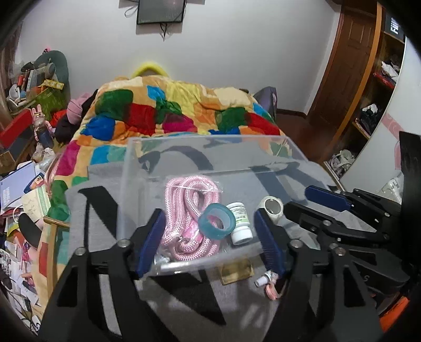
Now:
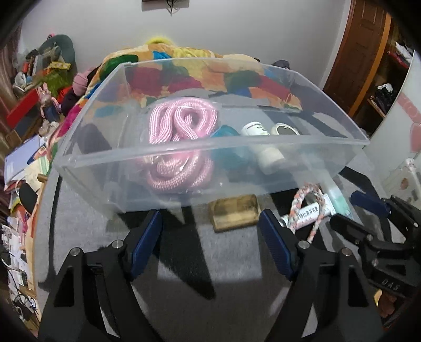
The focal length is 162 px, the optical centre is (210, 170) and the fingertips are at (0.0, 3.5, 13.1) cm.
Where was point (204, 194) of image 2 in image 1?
[214, 261]
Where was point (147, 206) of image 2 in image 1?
[173, 271]
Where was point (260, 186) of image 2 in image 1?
[253, 249]
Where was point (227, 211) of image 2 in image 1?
[230, 272]
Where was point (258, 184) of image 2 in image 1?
[252, 248]
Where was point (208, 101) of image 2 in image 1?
[211, 178]
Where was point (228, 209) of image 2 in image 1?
[231, 271]
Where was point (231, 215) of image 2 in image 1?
[233, 274]
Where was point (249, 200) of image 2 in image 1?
[245, 264]
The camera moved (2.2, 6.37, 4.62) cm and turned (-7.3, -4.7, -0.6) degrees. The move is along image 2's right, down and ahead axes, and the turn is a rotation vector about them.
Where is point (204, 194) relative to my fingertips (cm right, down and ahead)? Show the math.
Match in image 1: (214, 261)
Lens distortion: too large to triangulate
Estimated depth ~ 11.6 cm
Right of the camera = (x - centre x) * depth / focal length = (204 - 210) * 11.6 / 162 = -0.4 cm
Down from the camera = (y - centre y) * depth / focal length = (194 - 170) * 11.6 / 162 = 1.7 cm
Offset = (right, down, depth) - fingertips = (-0.4, 1.7, 11.6) - (0.0, 3.5, 13.1) = (-0.4, -1.8, -1.5) cm
Is that point where the fingertips would close? no
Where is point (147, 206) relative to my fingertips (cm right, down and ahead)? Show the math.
Match in image 1: (173, 271)
Lens distortion: too large to triangulate
Estimated depth ~ 11.7 cm
Right of the camera ~ -4.9 cm
Down from the camera ~ 2.9 cm
Offset = (right, down, depth) - fingertips = (-4.9, 2.9, 11.7) - (0.0, 3.5, 13.1) = (-4.9, -0.6, -1.4) cm
Is that point where the fingertips would close? maybe
